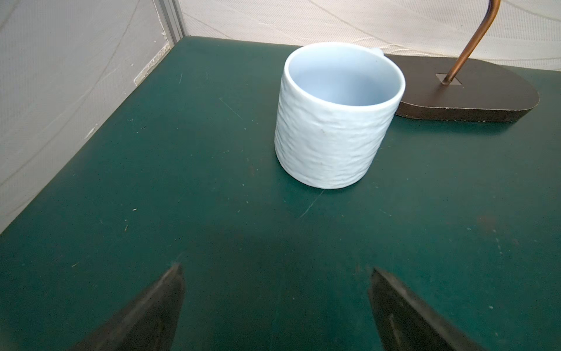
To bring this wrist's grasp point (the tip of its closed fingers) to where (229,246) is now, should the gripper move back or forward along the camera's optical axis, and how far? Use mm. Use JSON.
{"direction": "forward", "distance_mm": 61}

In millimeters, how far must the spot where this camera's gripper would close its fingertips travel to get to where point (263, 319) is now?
55

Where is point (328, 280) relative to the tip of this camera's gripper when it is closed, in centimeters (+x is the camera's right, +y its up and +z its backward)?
(3.7, -2.5, -4.8)

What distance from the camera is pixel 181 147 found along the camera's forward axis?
215 mm

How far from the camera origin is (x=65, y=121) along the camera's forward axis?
0.24 metres

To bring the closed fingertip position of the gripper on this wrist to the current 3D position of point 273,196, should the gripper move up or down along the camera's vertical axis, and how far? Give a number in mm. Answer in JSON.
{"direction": "up", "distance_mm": 28}

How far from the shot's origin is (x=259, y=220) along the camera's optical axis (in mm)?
168

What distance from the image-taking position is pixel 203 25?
0.39 m

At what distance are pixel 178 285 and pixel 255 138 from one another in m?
0.16

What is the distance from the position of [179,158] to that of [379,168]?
0.683 feet

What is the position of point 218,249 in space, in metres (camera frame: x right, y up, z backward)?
(-0.047, -0.058, -0.154)

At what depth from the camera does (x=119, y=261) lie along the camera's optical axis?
0.486ft

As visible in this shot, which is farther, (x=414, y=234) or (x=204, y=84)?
(x=204, y=84)

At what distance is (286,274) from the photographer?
0.477 ft

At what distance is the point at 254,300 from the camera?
0.445 feet

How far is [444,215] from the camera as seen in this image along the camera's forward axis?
175 millimetres

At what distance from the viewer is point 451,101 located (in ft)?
0.77

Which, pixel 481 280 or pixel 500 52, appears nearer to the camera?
pixel 481 280

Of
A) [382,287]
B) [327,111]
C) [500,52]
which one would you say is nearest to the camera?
[382,287]

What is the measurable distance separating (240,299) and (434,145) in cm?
24.7

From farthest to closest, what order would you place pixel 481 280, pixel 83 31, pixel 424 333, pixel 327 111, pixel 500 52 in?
pixel 500 52 > pixel 83 31 > pixel 481 280 > pixel 327 111 > pixel 424 333

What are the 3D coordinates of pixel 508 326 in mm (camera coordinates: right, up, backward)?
(153, -97, -130)

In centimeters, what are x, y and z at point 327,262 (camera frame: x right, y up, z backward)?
(3.8, -6.6, -15.1)

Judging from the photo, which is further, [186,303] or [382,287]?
[186,303]

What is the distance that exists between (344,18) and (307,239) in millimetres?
358

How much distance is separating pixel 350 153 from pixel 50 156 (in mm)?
337

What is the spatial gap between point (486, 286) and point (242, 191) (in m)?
0.20
